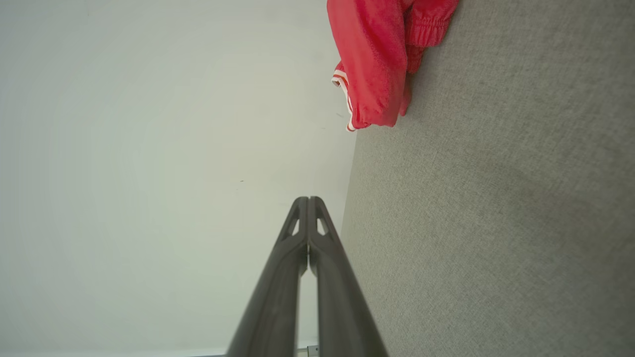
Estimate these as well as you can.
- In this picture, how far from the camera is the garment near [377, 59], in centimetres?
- around 17.1 centimetres
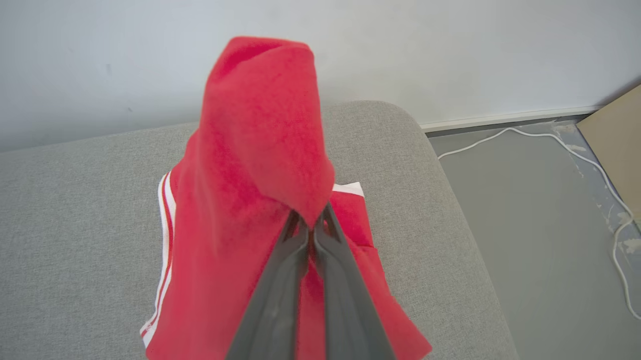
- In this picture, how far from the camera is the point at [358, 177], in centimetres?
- around 32.1 centimetres
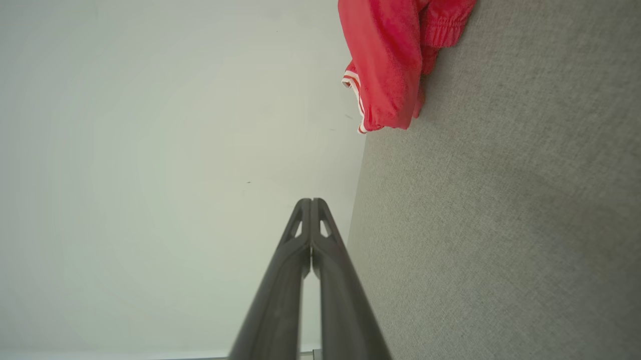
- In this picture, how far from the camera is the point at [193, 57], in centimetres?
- around 45.1 centimetres
